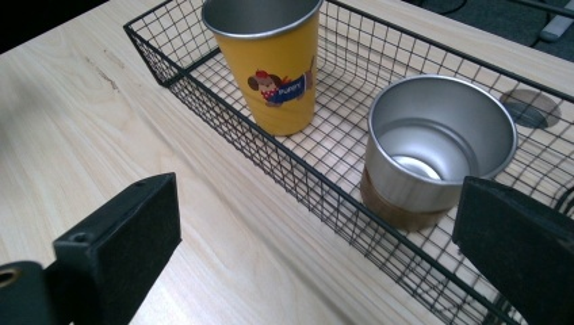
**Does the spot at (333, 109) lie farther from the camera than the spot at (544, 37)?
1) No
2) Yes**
1) No

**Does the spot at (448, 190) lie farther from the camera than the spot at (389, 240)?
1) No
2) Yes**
1) No

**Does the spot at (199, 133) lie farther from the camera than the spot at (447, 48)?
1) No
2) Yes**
2) Yes

